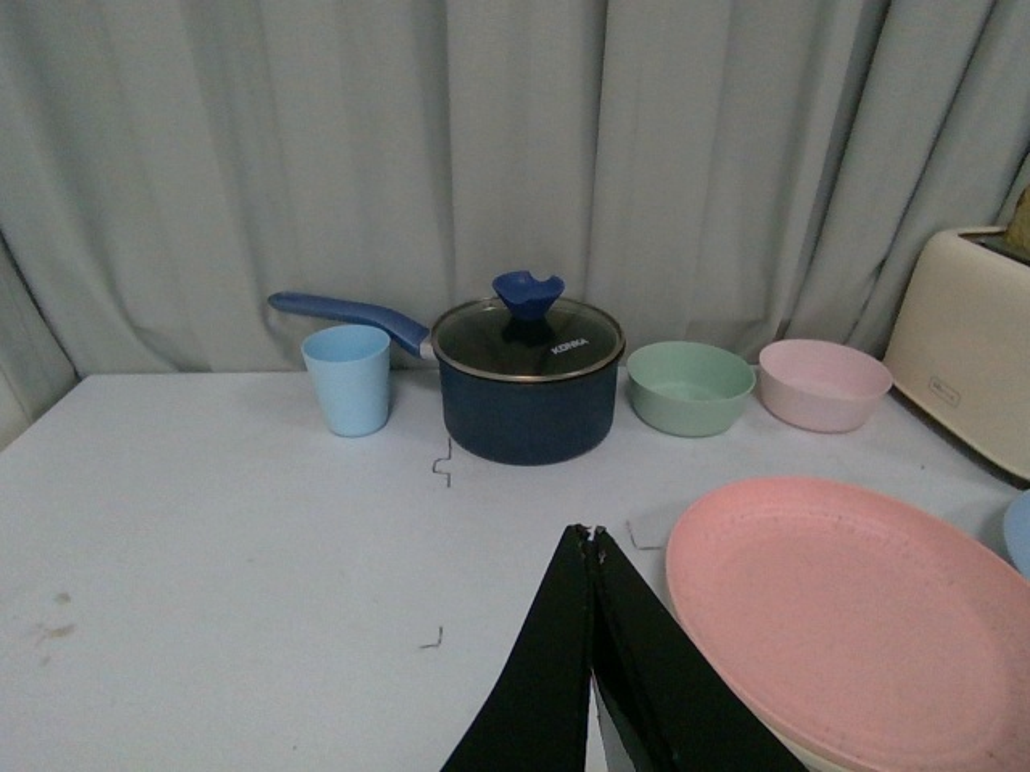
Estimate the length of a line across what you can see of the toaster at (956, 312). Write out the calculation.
Physical size ≈ 19.1 cm
Opposite edges: (956, 230), (956, 436)
Size in the image = 436 - 230 = 206 px
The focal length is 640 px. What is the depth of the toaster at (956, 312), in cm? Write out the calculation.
Distance from the camera = focal length · physical size / size in the image = 640 · 19.1 / 206 = 59.3 cm
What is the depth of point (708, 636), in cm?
38.5
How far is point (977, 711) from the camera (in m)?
0.344
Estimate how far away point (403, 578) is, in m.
0.448
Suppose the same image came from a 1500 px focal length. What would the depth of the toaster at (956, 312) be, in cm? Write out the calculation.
Distance from the camera = focal length · physical size / size in the image = 1500 · 19.1 / 206 = 139.1 cm
